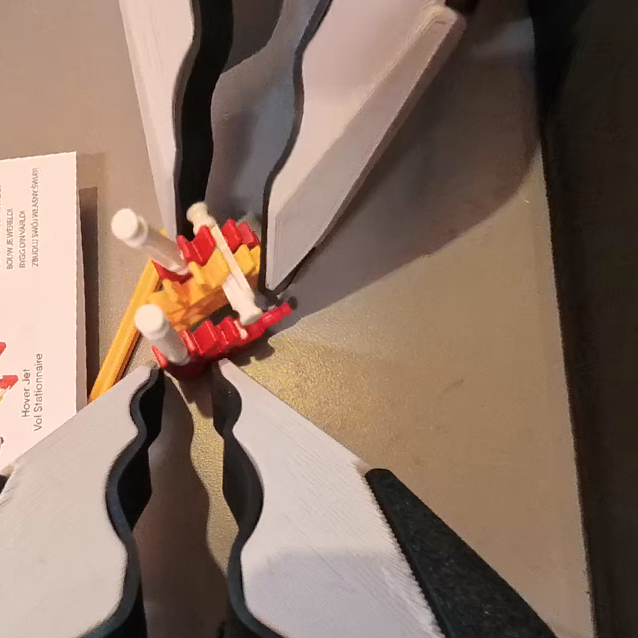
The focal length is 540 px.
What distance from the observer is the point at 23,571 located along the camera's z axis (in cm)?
6.3

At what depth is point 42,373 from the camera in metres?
0.134

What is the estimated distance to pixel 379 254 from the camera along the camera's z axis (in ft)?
0.541

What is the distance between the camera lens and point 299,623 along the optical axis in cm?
6.4

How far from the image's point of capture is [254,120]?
17.7 cm

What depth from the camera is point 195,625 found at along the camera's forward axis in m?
0.128

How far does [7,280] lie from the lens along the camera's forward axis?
14.1 centimetres
